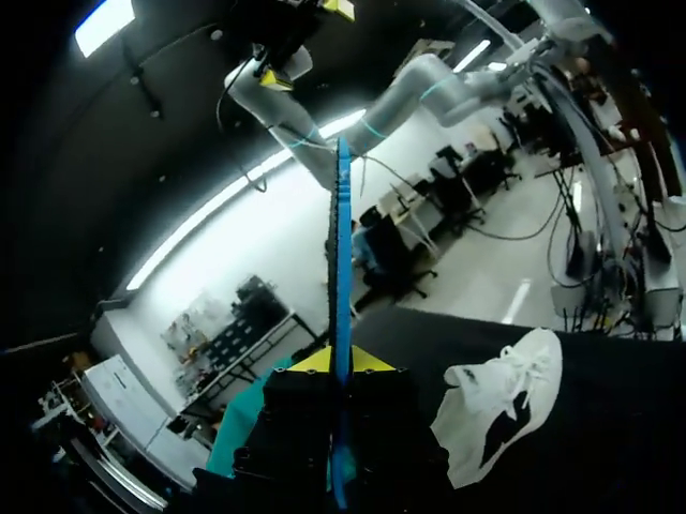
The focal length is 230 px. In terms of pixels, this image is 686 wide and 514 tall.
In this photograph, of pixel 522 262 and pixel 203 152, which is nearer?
pixel 522 262

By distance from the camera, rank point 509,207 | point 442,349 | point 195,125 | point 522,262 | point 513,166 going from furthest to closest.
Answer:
1. point 513,166
2. point 509,207
3. point 195,125
4. point 522,262
5. point 442,349

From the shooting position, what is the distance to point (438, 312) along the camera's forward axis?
1.884 meters

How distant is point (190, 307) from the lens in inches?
107.80

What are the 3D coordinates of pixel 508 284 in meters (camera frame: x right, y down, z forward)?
(1.303, 0.171, 1.440)

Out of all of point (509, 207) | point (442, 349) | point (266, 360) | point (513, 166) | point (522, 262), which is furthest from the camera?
point (513, 166)

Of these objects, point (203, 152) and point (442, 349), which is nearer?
point (442, 349)

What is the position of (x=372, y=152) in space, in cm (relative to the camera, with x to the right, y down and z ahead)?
(49.9, -190.5, 357.0)

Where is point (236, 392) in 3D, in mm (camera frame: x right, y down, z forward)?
(-1665, 2016, 2811)

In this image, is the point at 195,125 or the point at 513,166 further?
the point at 513,166

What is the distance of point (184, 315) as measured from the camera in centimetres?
270.6

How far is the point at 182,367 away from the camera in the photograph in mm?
2518

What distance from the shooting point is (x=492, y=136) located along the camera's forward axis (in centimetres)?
283.5

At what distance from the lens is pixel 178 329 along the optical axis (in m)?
2.658

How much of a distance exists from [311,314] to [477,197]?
3557 millimetres

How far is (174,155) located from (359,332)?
3.033m

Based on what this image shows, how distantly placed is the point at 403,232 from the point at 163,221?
3.619 metres

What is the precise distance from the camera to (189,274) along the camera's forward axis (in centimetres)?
278.6

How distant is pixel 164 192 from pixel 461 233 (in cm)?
437.5

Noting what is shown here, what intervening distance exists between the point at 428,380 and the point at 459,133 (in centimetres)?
532.0

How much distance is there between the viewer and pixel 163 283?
2673mm

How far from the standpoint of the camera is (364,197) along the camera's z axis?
136.80 inches

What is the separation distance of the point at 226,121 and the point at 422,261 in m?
3.429
